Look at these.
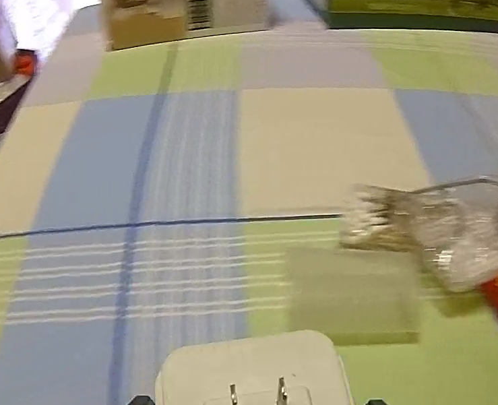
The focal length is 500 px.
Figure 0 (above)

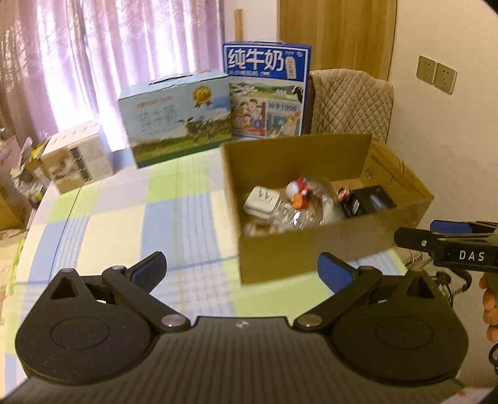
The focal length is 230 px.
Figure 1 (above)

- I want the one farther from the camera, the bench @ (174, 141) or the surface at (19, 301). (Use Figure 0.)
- The bench @ (174, 141).
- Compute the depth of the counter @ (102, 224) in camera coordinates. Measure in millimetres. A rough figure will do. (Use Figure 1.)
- 432 mm.
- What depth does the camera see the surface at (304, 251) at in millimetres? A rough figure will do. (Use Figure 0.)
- 310 mm.
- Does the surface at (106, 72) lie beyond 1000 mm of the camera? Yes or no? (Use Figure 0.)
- No.
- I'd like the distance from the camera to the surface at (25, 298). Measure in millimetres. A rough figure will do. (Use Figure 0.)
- 284 mm.
